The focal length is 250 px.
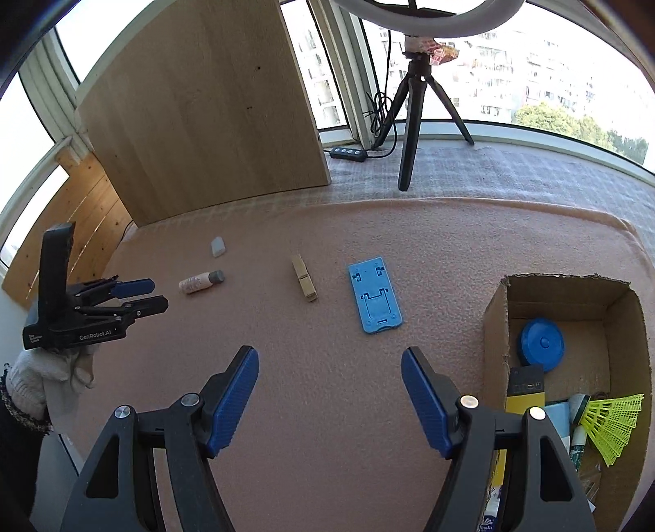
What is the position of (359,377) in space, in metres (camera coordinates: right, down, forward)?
(0.027, 0.080, 0.206)

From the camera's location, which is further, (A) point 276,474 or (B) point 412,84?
(B) point 412,84

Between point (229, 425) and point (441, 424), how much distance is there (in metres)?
0.069

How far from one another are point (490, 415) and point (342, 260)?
22.9 centimetres

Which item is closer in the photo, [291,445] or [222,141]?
[291,445]

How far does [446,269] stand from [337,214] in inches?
6.11

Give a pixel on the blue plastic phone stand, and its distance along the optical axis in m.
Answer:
(375, 297), 0.236 m

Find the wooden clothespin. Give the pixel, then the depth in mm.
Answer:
(304, 283), 260 mm

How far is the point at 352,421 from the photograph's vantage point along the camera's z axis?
0.186 m

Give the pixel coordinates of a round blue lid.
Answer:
(543, 344)

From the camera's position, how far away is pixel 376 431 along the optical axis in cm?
17.6

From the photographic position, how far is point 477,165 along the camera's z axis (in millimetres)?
310

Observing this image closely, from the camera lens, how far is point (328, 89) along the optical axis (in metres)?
0.350

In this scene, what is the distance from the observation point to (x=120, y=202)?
52.1 centimetres

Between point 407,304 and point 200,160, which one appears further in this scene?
point 200,160

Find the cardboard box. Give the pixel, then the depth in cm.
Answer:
[498, 327], 14.7 cm

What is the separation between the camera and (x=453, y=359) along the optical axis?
189mm

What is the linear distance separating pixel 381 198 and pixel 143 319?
41.0 centimetres

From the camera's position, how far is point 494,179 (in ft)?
0.940

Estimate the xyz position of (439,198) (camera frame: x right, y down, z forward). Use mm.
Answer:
(139, -107, 282)

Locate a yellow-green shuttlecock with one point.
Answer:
(610, 426)

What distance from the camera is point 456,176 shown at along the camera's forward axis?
12.04 inches
